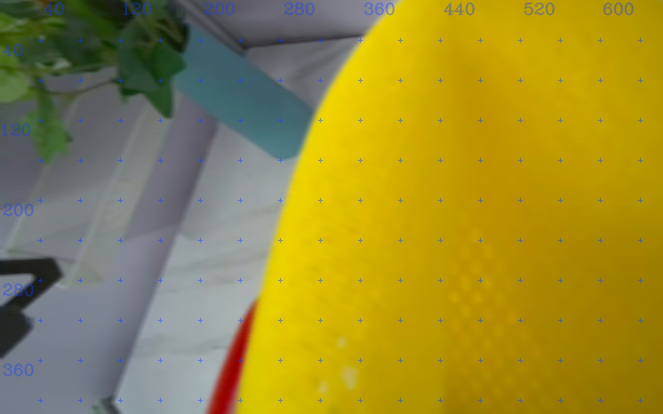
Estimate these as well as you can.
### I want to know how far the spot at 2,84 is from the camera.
about 12.2 inches

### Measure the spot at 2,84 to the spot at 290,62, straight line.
about 17.2 inches

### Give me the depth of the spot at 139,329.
about 29.2 inches

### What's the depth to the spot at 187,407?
about 22.6 inches

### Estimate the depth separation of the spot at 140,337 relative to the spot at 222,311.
about 4.7 inches

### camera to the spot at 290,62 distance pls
about 26.3 inches

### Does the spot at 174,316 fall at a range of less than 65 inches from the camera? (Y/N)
Y

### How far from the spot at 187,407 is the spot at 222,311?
about 5.9 inches

